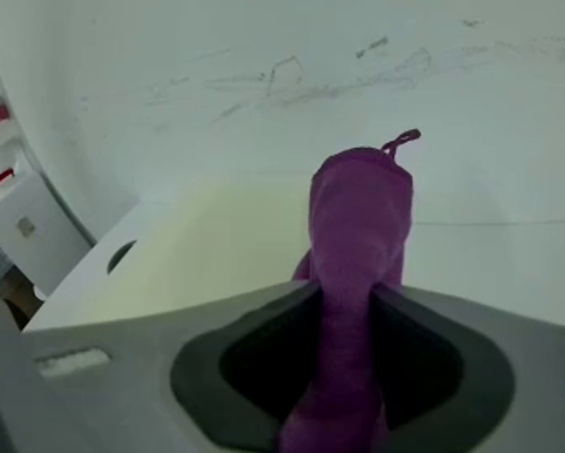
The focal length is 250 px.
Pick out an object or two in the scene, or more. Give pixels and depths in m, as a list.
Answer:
- purple cloth (357, 208): 0.108 m

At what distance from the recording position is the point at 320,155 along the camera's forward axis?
223 mm

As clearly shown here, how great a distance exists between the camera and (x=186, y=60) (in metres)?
0.210

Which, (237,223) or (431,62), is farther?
(237,223)

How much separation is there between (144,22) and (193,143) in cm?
14.5

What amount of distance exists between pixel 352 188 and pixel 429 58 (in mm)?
115

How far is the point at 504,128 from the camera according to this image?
0.131 meters

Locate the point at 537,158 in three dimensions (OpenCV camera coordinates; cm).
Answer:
(20.4, -4.3, 13.3)

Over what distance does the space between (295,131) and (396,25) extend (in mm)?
125

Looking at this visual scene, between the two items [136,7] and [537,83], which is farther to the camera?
[136,7]

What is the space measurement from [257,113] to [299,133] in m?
0.044

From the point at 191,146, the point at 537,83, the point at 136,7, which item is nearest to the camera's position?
the point at 537,83

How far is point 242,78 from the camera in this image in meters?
0.199

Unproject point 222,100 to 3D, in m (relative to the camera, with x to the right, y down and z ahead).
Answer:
(-0.063, -0.119, 0.226)

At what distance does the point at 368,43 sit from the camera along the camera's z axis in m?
0.135

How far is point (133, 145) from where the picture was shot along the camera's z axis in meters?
0.354

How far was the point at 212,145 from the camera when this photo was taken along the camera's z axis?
10.86 inches

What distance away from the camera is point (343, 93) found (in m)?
0.171
